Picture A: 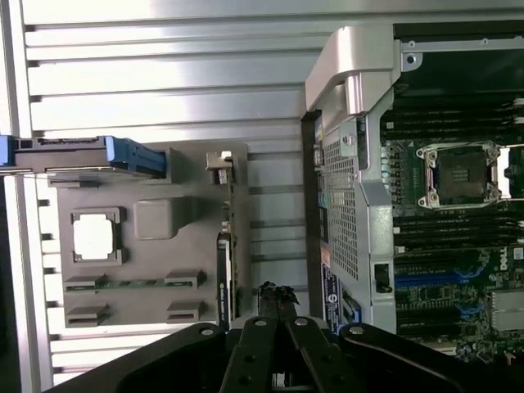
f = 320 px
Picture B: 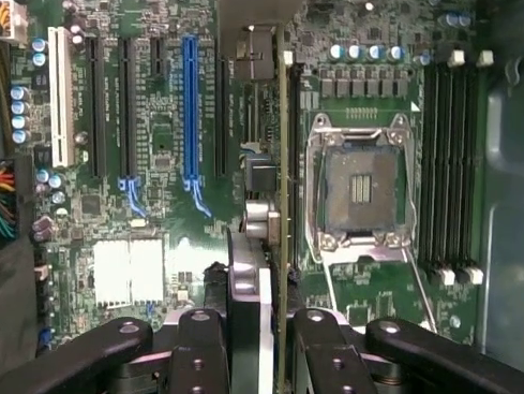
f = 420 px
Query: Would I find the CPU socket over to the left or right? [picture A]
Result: right
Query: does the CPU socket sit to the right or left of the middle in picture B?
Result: right
